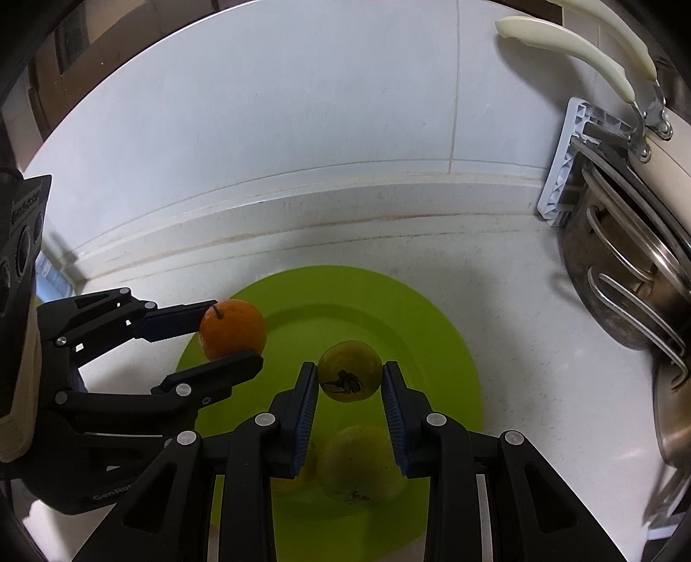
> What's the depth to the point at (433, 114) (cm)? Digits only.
19.5
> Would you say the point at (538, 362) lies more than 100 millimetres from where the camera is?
Yes.
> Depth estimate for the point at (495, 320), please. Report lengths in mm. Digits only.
196
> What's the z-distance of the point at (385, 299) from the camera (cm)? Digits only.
19.7
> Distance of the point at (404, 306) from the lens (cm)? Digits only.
19.1
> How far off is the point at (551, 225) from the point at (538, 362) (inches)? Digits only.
7.7
